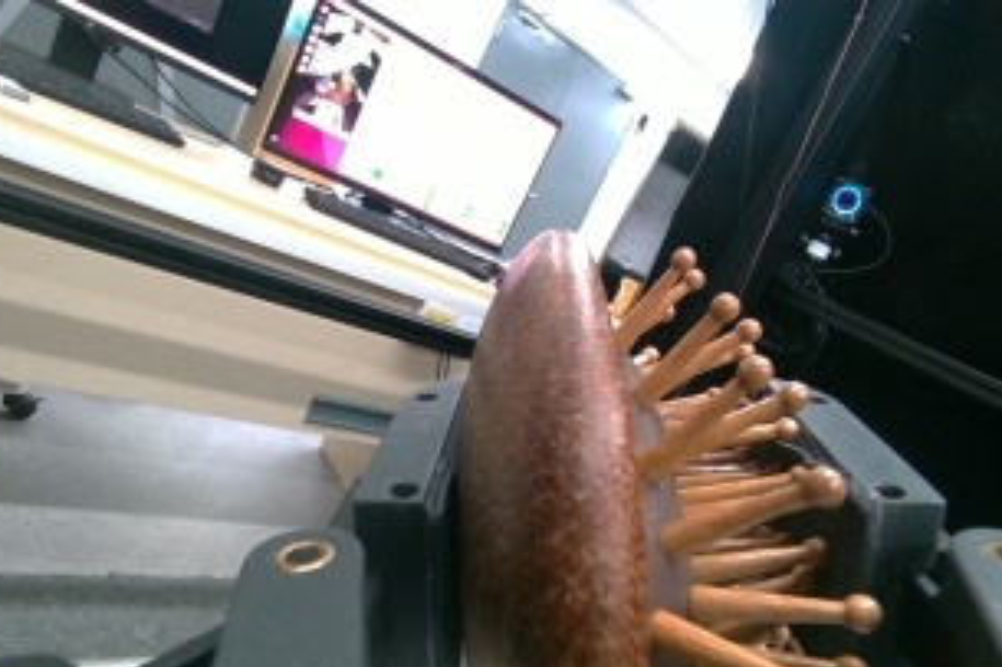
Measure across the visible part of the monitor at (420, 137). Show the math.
True span: about 60.7 cm
Opposite edges: (285, 70), (526, 190)
Span in the image = sqrt((526 - 285)^2 + (190 - 70)^2) = 269 px
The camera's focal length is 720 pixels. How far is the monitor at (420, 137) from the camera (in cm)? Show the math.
Distance = focal length * true span / span in the image = 720 * 60.7 / 269 = 162.5 cm
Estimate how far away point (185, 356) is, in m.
1.287
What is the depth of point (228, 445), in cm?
189.5
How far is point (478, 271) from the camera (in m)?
1.643
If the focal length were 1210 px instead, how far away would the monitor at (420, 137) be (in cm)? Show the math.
Distance = focal length * true span / span in the image = 1210 * 60.7 / 269 = 273.0 cm
